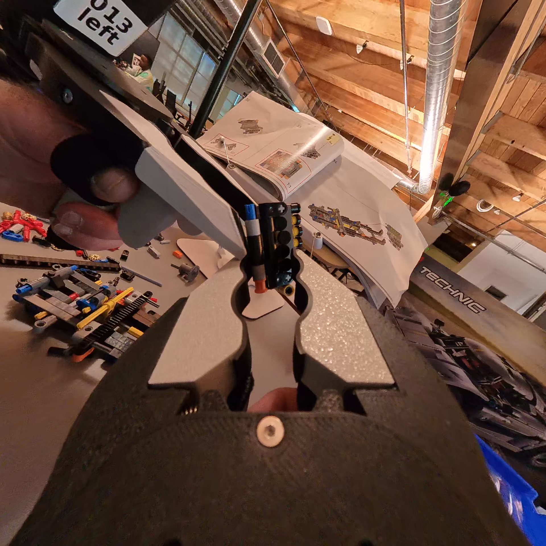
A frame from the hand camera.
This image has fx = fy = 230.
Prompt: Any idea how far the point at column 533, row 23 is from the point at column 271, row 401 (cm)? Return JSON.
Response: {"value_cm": 368.0}

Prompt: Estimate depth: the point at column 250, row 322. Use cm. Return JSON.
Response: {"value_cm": 38.6}

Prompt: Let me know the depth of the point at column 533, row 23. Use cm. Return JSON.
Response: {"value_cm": 198.2}

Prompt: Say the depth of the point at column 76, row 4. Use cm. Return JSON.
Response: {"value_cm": 12.0}

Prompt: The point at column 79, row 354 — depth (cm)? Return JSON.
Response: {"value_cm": 18.4}

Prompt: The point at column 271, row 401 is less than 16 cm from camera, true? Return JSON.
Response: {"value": true}

